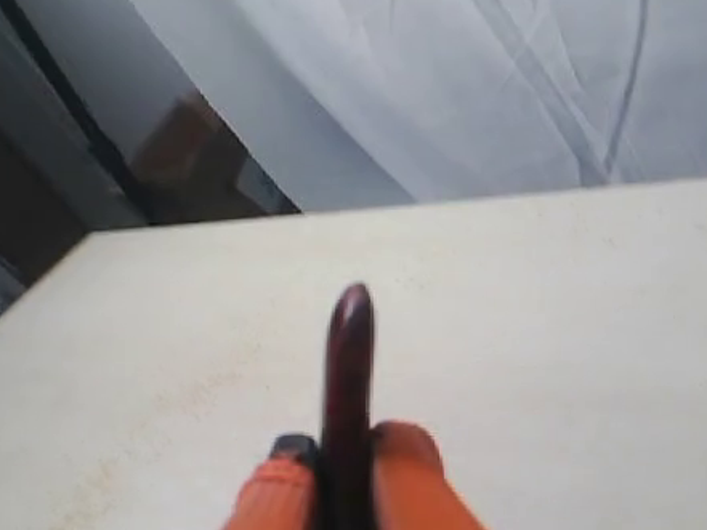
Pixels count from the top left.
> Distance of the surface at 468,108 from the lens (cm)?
66.7 centimeters
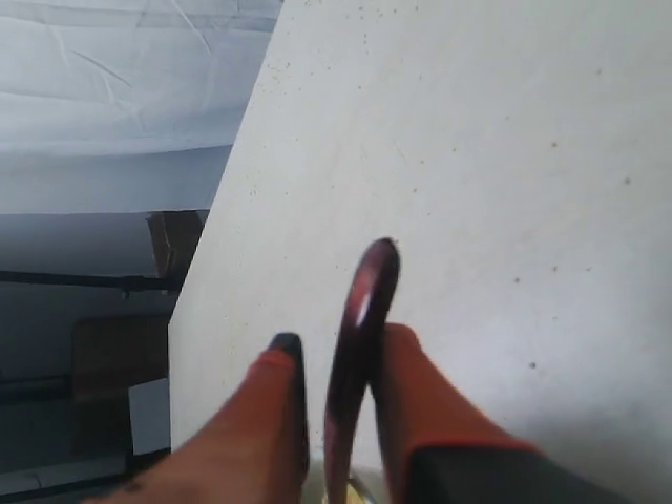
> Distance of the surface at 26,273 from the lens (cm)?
85.2 centimeters
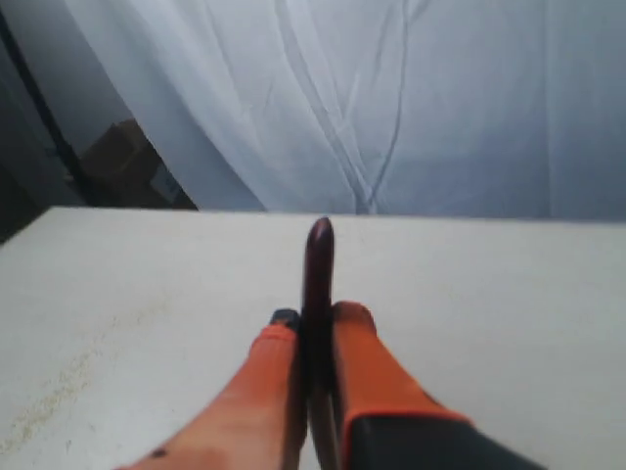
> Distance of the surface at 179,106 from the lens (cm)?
81.2 centimeters
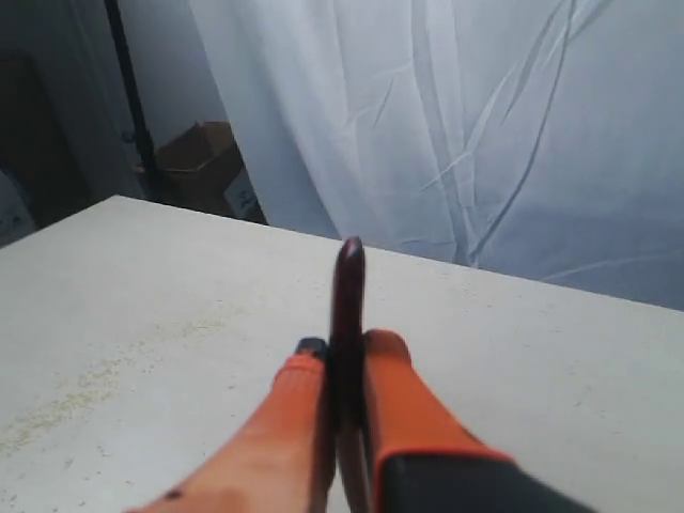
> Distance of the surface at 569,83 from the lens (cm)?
51.6 centimeters
